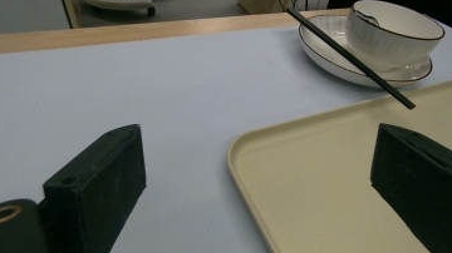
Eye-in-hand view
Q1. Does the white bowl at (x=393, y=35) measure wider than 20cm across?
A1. nope

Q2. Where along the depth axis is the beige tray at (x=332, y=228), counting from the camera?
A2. 20.3cm

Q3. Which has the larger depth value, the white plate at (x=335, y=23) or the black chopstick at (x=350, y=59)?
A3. the white plate

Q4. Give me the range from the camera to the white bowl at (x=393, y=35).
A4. 30.9cm

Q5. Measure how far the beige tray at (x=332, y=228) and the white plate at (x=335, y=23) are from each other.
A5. 34.7cm

